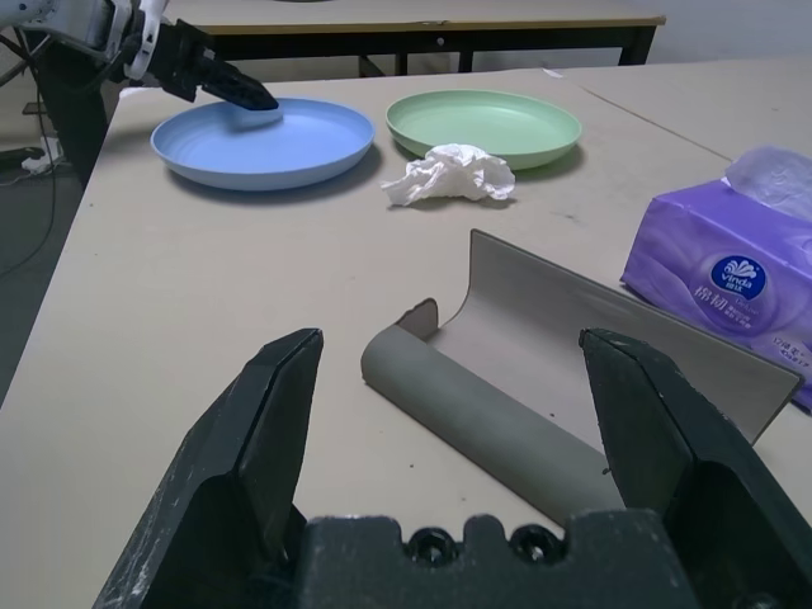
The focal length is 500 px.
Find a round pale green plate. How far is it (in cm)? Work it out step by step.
Pixel: (520, 130)
Edges: (387, 114), (576, 140)
Apparent span = √((576 - 387)² + (140 - 114)²) = 191 px
Real span ≈ 18.8 cm
Depth = focal length × real span / apparent span = 500 × 18.8 / 191 = 49.2 cm
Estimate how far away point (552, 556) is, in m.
0.060
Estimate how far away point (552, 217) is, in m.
0.388
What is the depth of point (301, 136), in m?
0.498
